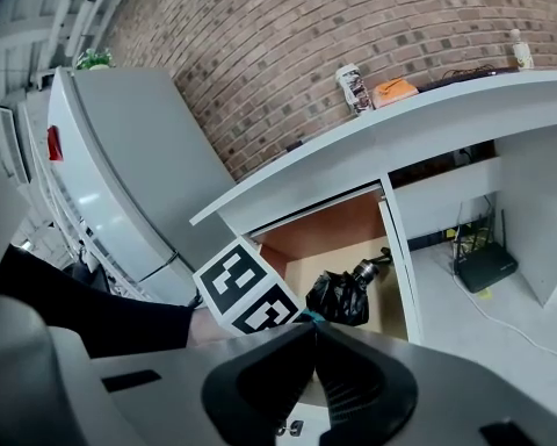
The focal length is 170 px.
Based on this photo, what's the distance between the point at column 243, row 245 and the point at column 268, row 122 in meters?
0.769 metres
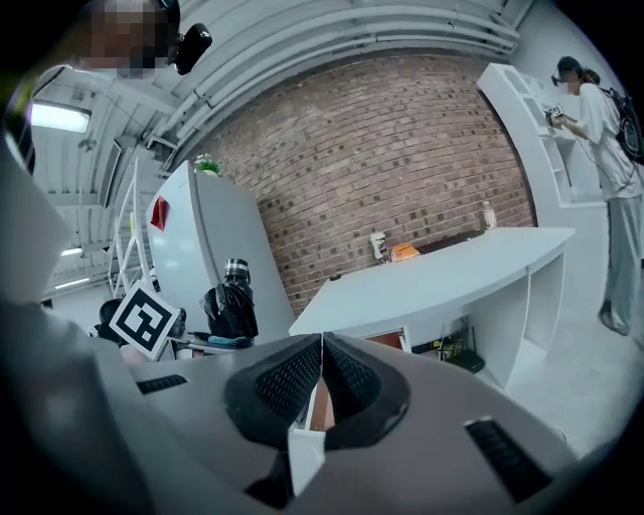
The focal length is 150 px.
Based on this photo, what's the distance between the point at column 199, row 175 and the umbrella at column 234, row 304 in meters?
0.719 metres
